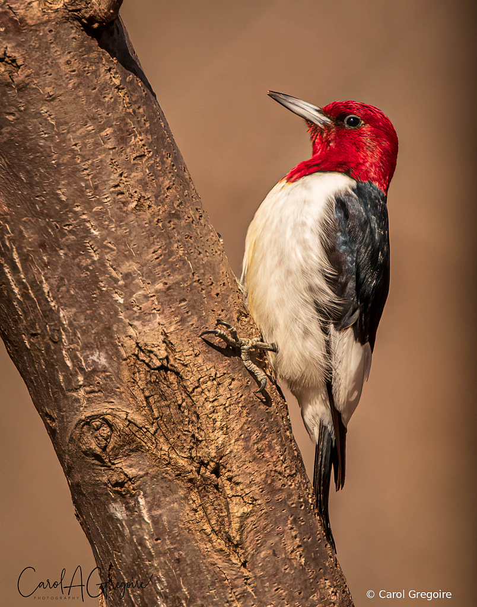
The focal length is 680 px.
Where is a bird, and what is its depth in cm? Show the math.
Pixel: (323, 273)
Endpoints: (330, 542), (333, 102)
Size in the image = sqrt((333 - 330)^2 + (542 - 102)^2) = 440 px
True size ≈ 19.5 cm
Distance from the camera = focal length * true size / size in the image = 680 * 19.5 / 440 = 30.1 cm
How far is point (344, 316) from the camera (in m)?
0.299
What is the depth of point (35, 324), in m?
0.208
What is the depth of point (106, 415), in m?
0.210
